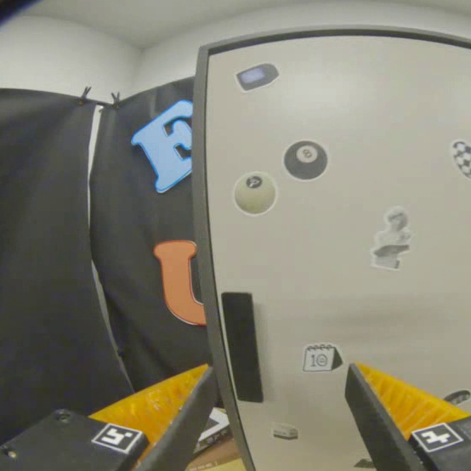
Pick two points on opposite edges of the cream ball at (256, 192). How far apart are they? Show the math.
Real size ≈ 4.3 cm
Edge pixels: (235, 203), (273, 184)
Size in pixels = √((273 - 235)² + (203 - 184)²) = 42 px
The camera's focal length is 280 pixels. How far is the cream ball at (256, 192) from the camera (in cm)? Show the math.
Depth = focal length × real size / size in pixels = 280 × 4.3 / 42 = 28.7 cm
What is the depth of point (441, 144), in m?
0.211
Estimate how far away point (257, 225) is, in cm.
27.3
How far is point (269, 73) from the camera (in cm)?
24.2
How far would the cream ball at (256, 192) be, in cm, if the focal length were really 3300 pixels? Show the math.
Depth = focal length × real size / size in pixels = 3300 × 4.3 / 42 = 337.9 cm
